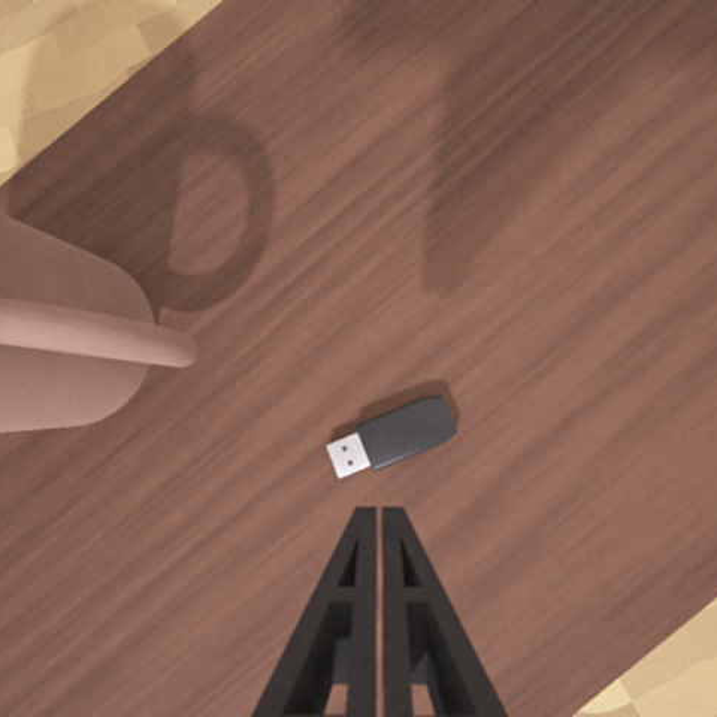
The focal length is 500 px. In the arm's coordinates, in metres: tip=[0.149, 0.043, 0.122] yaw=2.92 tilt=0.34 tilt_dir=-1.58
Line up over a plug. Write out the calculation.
Plug: pixel (395, 436)
Where the gripper would land: (394, 476)
Offset right in the picture ≈ 0.001 m
Offset up in the picture ≈ 0.015 m
Picture right, in the arm's axes = (cos(yaw), sin(yaw)) = (cos(2.92), sin(2.92)) = (-0.976, 0.220)
Picture up, in the arm's axes = (-sin(yaw), cos(yaw)) = (-0.220, -0.976)
Move = offset right × picture right + offset up × picture up = 0.001 × (-0.976, 0.220) + 0.015 × (-0.220, -0.976) = (-0.004, -0.014) m
Target = tip + move = (0.149, 0.043) + (-0.004, -0.014) = (0.145, 0.029) m
Distance to move = √((-0.004)² + (-0.014)²) = 0.015 m
Already lined up (within 0.02 m)? 0.015 < 0.02, so yes
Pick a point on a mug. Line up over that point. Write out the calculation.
Mug: pixel (3, 378)
Where the gripper would land: (394, 476)
Offset right in the picture ≈ -0.096 m
Offset up in the picture ≈ 0.033 m
Picture right, in the arm's axes = (cos(yaw), sin(yaw)) = (cos(2.92), sin(2.92)) = (-0.976, 0.220)
Picture up, in the arm's axes = (-sin(yaw), cos(yaw)) = (-0.220, -0.976)
Move = offset right × picture right + offset up × picture up = -0.096 × (-0.976, 0.220) + 0.033 × (-0.220, -0.976) = (0.086, -0.053) m
Target = tip + move = (0.149, 0.043) + (0.086, -0.053) = (0.235, -0.010) m
Distance to move = √(0.086² + (-0.053)²) = 0.101 m
Already lined up (within 0.02 m)? 0.101 ≥ 0.02, so no
